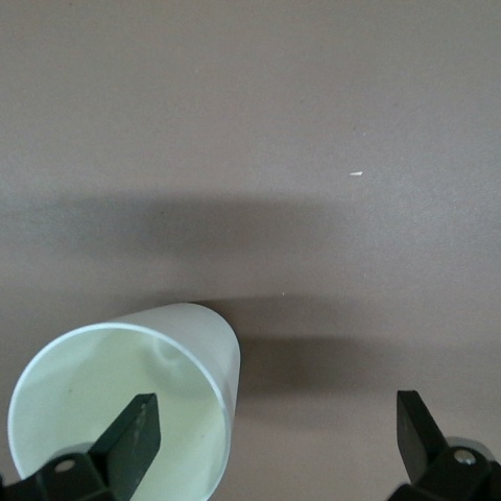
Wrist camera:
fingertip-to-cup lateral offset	left by 8.2cm
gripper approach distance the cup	0.7cm
